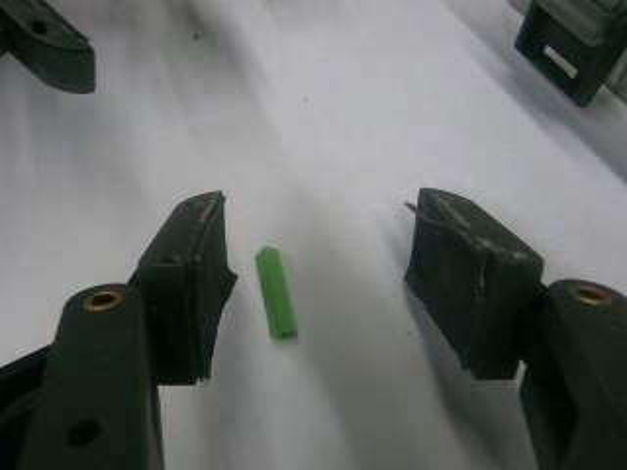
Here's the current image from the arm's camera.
Q1. I'd like the distance from the camera to the surface at (361, 382).
A1. Its depth is about 9.9 centimeters.

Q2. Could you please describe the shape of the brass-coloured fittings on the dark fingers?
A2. They are round rings with a hole in the middle.

Q3. Camera-to-surface at (453, 447) range?
A3. Somewhere near 8.9 centimeters.

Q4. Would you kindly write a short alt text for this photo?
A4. A small green stick lies on a white surface between two dark gripper fingers.

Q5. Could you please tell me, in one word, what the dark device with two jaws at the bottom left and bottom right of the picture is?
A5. Gripper

Q6. Tell me how far into the scene the small green peg located at (279, 292) sits, measured from the camera.
A6. Estimated at 10.9 centimeters.

Q7. Depth estimate for the surface at (142, 271), please.
A7. 6.9 centimeters, roughly.

